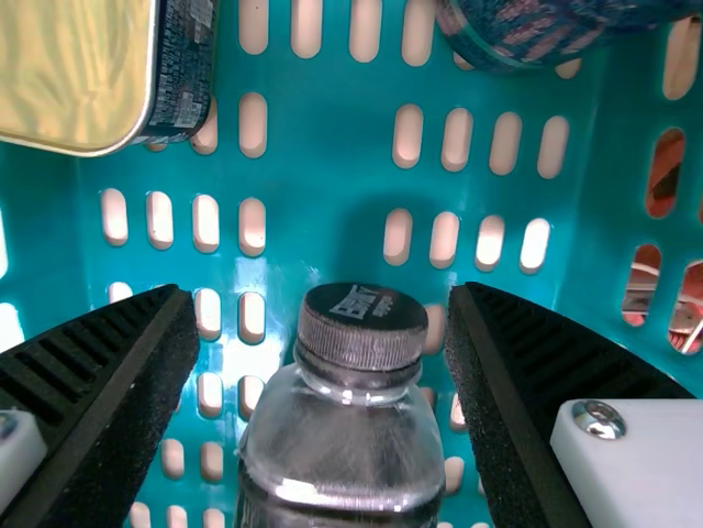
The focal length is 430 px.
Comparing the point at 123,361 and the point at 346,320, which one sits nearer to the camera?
the point at 123,361

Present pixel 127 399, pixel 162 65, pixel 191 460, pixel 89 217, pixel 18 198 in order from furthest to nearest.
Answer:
pixel 191 460 > pixel 89 217 > pixel 18 198 > pixel 162 65 > pixel 127 399

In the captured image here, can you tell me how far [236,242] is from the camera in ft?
0.544

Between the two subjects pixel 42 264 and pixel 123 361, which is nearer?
pixel 123 361

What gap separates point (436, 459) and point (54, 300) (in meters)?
0.145

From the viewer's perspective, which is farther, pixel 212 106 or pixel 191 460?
pixel 191 460

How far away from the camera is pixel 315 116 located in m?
0.153

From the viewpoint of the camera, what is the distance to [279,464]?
0.119m

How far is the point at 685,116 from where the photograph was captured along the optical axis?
118 millimetres

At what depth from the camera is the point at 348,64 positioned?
0.487 feet

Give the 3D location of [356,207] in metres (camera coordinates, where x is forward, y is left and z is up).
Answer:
(0.162, -0.002, 0.019)

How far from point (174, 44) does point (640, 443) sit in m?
0.130

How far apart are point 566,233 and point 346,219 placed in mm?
85

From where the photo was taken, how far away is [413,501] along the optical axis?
0.386 ft

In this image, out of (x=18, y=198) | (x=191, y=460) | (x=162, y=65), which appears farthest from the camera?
(x=191, y=460)

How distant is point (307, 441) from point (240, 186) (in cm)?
9.2

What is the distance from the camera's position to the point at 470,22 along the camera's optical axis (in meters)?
0.119

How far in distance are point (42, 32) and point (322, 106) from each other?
0.081m

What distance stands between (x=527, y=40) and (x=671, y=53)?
51 millimetres

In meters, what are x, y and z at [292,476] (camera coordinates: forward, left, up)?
(0.116, 0.016, -0.060)

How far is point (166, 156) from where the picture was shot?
0.157m

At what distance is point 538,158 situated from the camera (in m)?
0.157

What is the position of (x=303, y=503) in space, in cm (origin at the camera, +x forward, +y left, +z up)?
(11.4, 1.3, -6.6)
